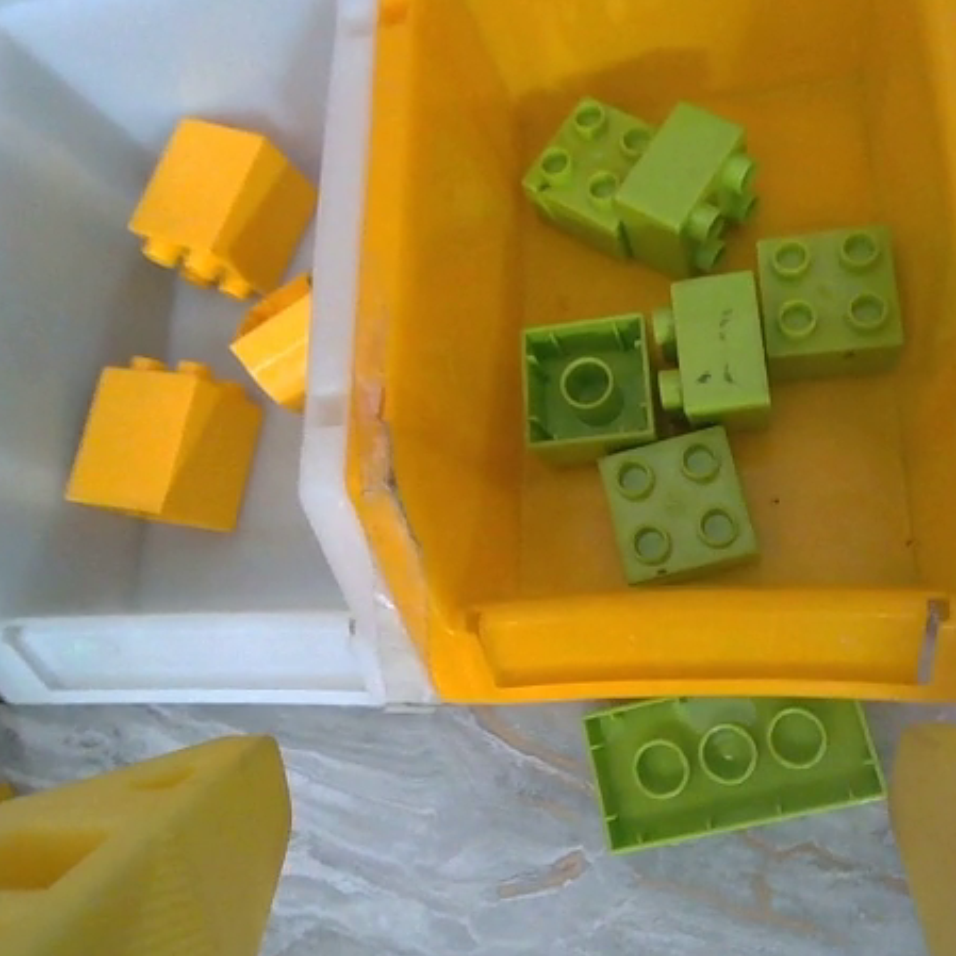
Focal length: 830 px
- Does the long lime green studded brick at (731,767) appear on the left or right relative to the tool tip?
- right
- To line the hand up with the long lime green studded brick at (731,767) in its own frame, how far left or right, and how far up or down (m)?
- right by 0.034 metres, then down by 0.074 metres
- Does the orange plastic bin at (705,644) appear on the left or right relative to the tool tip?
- right
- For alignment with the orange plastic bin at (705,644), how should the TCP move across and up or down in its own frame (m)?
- right by 0.025 metres, then down by 0.035 metres
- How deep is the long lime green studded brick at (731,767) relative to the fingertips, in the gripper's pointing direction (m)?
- 0.073 metres
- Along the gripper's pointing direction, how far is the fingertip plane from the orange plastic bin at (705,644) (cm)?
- 6.8 centimetres
